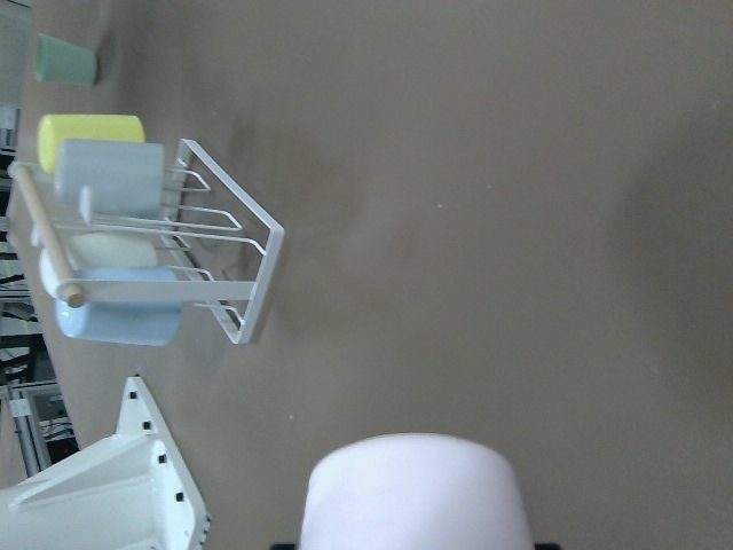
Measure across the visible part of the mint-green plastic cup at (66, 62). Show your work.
Real size: about 6.3 cm
Endpoints: (64, 82), (69, 43)
Apparent size = sqrt((69 - 64)^2 + (82 - 43)^2) = 39 px
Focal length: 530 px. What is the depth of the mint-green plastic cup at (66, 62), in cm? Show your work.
Depth = focal length * real size / apparent size = 530 * 6.3 / 39 = 85.6 cm
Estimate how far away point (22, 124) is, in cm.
141.2
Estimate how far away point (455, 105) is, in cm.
34.1
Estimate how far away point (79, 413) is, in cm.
100.3
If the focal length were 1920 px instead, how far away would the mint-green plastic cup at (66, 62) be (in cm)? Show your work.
Depth = focal length * real size / apparent size = 1920 * 6.3 / 39 = 310.2 cm
